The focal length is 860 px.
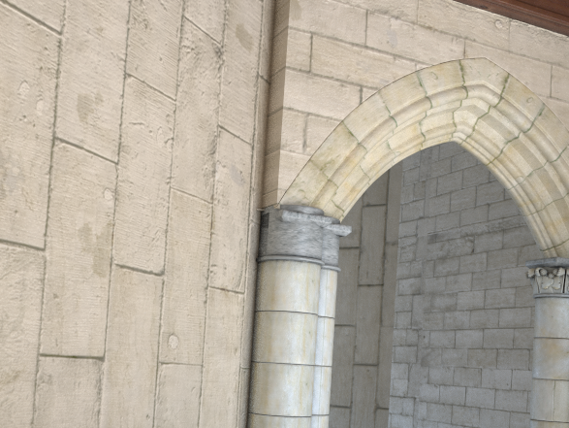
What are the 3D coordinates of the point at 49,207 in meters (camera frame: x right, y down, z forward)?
(-0.72, -0.02, 2.76)

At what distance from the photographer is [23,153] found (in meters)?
2.67

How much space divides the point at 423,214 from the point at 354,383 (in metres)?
1.54

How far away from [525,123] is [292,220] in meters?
1.50

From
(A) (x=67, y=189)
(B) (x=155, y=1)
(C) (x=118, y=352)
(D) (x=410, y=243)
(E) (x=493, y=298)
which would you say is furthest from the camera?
(D) (x=410, y=243)

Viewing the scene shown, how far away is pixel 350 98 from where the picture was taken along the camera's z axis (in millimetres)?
4133

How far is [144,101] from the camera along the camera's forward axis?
3.25 meters

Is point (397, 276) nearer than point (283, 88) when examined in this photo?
No

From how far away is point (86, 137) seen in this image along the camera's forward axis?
294 cm

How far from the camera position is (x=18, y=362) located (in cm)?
261

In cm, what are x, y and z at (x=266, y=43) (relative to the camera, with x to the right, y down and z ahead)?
(-8, -79, 415)

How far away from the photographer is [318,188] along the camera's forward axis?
4.00 metres

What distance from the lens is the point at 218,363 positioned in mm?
3676

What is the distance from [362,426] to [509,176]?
3049 millimetres

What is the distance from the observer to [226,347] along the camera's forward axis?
374 centimetres

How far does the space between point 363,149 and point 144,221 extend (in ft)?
4.28

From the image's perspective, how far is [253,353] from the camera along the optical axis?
3928mm

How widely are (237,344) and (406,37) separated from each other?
5.64ft

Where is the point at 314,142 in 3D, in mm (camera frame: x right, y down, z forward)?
(141, -327, 4023)

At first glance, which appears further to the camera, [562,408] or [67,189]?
[562,408]

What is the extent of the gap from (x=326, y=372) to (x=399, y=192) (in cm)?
335

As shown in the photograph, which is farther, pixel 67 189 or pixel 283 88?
pixel 283 88

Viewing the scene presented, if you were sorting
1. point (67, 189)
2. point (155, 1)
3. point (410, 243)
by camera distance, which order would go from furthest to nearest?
point (410, 243)
point (155, 1)
point (67, 189)
